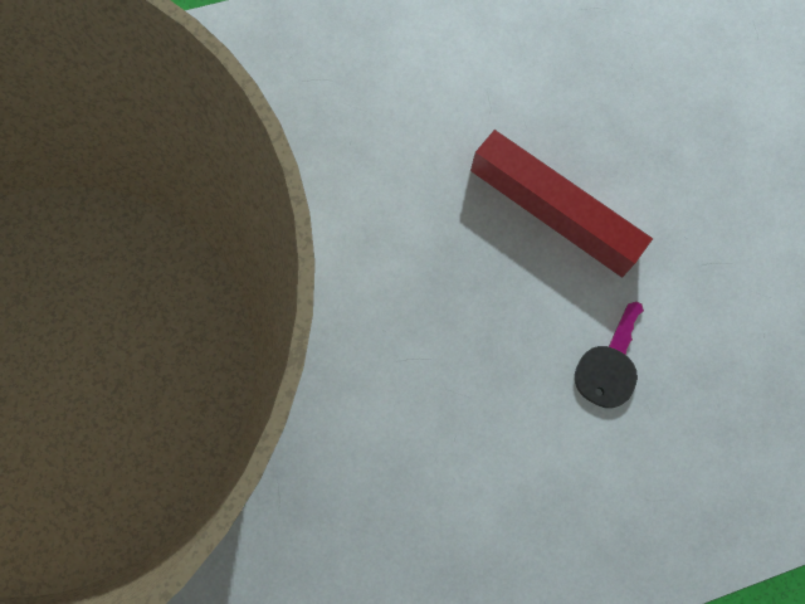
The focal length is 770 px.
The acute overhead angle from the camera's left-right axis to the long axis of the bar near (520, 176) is 38°.
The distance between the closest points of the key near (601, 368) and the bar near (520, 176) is 13 millimetres.
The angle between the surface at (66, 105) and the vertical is 15°.
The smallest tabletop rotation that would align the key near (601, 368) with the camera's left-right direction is 62°.
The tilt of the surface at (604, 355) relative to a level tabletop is 0°.
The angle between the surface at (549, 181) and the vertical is 90°.
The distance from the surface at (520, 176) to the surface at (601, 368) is 96 millimetres.
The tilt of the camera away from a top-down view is 18°.
